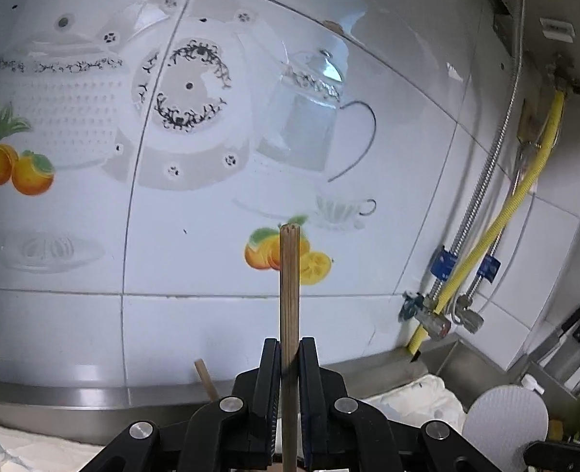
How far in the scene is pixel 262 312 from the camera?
287 millimetres

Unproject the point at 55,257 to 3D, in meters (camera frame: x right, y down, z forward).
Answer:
(-0.173, 0.010, 0.170)

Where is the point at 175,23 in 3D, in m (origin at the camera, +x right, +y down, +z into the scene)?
(-0.077, -0.146, 0.153)

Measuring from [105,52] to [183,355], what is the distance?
0.872 feet

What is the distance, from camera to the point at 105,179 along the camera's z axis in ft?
0.568

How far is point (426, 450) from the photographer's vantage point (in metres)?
0.055

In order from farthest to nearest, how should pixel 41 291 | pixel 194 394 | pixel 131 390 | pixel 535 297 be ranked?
pixel 535 297 → pixel 194 394 → pixel 131 390 → pixel 41 291

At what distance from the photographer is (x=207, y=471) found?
0.049 meters

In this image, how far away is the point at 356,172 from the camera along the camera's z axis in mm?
276

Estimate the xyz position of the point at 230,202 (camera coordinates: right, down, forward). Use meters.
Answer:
(-0.046, -0.026, 0.228)

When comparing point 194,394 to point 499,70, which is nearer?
point 194,394

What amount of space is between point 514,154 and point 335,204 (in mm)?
441

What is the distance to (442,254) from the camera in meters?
0.377

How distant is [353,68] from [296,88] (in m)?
0.061

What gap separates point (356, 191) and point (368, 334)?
0.221 metres

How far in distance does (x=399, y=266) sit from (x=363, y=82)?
23.4cm

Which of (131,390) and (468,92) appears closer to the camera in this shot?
(131,390)

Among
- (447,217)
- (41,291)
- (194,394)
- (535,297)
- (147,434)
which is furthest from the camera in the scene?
(535,297)

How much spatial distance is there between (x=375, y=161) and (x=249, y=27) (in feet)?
0.564

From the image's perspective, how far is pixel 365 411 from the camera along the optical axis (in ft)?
0.238

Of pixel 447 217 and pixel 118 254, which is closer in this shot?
pixel 118 254

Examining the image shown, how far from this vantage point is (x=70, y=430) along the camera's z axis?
186mm

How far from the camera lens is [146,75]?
16.0 centimetres
